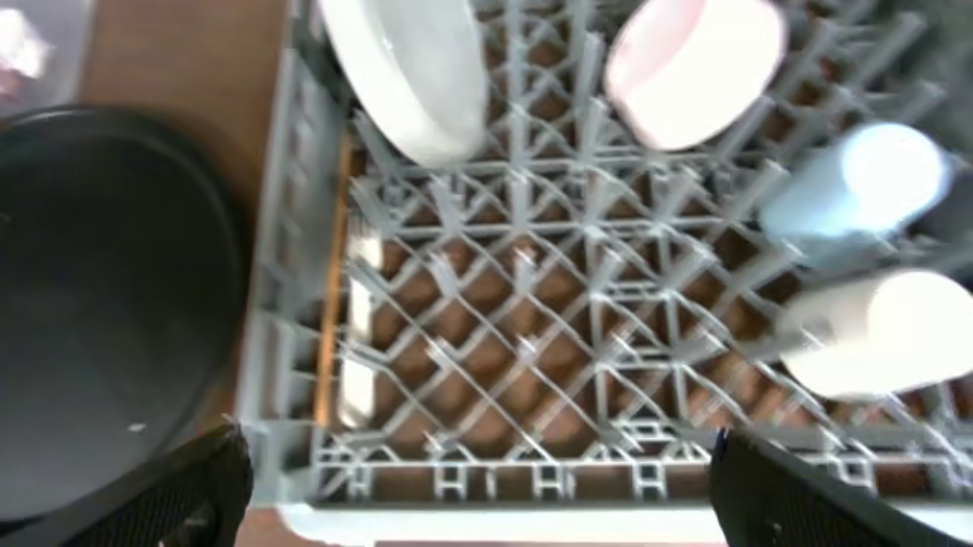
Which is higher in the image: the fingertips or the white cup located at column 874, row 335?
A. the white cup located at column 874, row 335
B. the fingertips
A
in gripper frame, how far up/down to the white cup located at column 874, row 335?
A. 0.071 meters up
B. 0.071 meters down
B
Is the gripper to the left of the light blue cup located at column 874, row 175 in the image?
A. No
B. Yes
B
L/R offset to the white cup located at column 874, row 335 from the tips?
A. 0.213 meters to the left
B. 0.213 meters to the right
B
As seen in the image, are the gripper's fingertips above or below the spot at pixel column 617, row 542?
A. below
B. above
B
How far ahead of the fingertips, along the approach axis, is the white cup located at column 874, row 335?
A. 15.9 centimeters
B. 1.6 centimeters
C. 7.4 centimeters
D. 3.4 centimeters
A
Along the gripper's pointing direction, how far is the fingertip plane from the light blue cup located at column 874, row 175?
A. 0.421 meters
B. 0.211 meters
B
